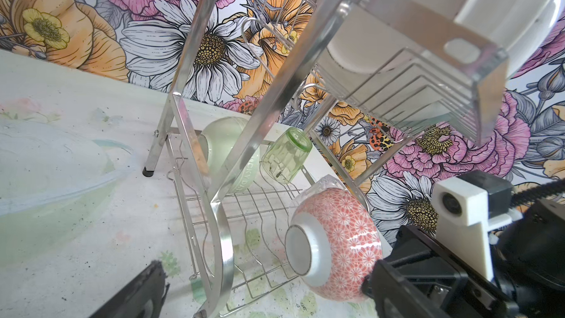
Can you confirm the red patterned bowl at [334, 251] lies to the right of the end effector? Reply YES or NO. YES
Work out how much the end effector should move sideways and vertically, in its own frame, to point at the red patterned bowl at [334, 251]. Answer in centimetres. right: 6.3 cm, then down: 7.9 cm
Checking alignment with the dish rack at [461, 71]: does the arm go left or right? right
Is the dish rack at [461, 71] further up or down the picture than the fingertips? up
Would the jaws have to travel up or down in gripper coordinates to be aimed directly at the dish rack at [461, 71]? up
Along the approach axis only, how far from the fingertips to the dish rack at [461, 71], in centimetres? 2.6 cm
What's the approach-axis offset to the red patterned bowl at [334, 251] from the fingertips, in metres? 0.078 m
